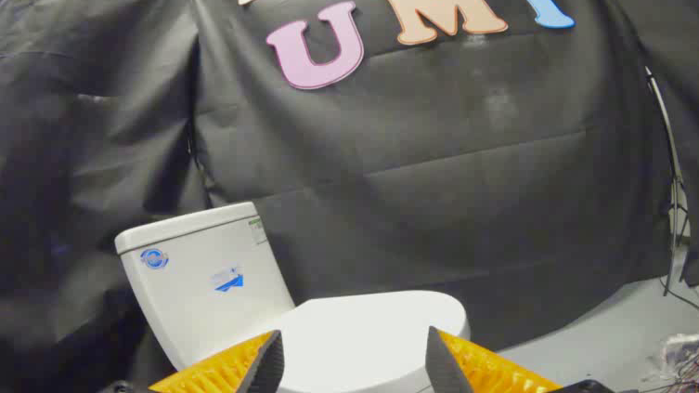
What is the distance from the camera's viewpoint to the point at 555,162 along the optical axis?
678mm

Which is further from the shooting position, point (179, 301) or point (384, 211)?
point (384, 211)

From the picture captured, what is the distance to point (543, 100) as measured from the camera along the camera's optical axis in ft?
2.21

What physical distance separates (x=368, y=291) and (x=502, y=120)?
0.66 meters

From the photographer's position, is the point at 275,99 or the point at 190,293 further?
the point at 275,99

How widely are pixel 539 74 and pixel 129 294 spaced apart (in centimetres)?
126.4

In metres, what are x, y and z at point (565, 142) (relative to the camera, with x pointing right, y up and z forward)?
(0.582, 0.182, 0.666)

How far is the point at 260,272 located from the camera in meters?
0.66

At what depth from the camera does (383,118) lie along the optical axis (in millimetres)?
791

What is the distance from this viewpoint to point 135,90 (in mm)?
725

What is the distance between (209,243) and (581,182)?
3.094ft

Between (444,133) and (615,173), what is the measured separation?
0.55m

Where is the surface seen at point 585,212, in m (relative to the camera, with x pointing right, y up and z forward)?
(0.657, -0.035, 0.665)

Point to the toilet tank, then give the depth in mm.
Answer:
[206,281], 534 mm

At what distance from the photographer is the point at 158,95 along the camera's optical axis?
2.566 ft

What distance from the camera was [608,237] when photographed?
0.65m

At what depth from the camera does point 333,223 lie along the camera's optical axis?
0.85 m
